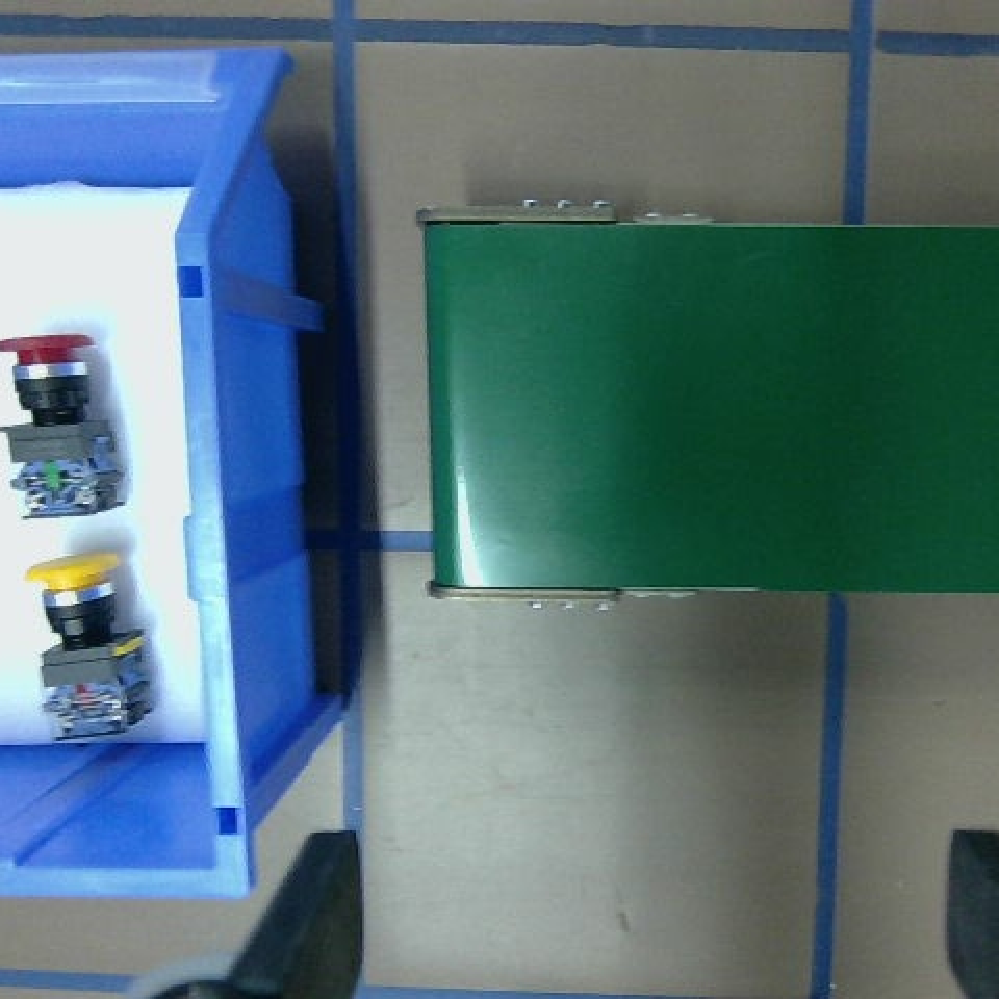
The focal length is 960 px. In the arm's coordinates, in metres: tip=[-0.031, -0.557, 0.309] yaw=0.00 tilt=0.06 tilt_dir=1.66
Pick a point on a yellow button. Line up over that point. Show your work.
Yellow button: at (75, 571)
Spot straight below the gripper: (622, 584)
Error right in the image: about -0.238 m
Error up in the image: about 0.018 m
Image right, in the arm's axes = (cos(yaw), sin(yaw)) = (cos(0.00), sin(0.00)) = (1.000, 0.000)
Image up, in the arm's axes = (-sin(yaw), cos(yaw)) = (0.000, 1.000)
Move = error right * image right + error up * image up = -0.238 * (1.000, 0.000) + 0.018 * (0.000, 1.000) = (-0.238, 0.018) m
Target = tip + move = (-0.031, -0.557) + (-0.238, 0.018) = (-0.269, -0.539) m
Distance to move = sqrt((-0.238)^2 + 0.018^2) = 0.239 m
Lined up already (within 0.02 m)? 0.239 >= 0.02, so no
